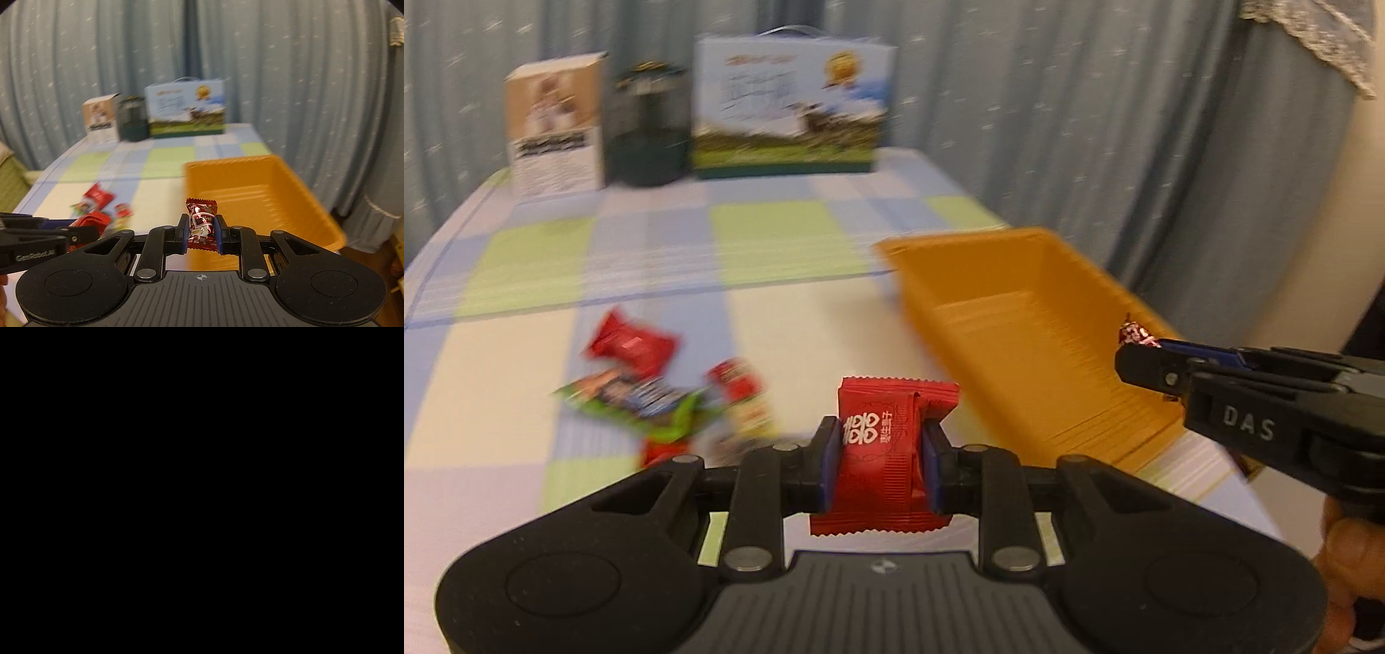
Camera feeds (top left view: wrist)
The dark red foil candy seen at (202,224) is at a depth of 13.4 centimetres.
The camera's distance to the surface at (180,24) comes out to 59.0 centimetres.
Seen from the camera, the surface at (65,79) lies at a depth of 71.4 centimetres.
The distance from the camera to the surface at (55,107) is 77.6 centimetres.
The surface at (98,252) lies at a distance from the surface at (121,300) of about 3.8 centimetres.
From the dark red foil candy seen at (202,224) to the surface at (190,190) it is 19.7 centimetres.
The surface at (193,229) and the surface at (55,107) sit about 111.3 centimetres from each other.
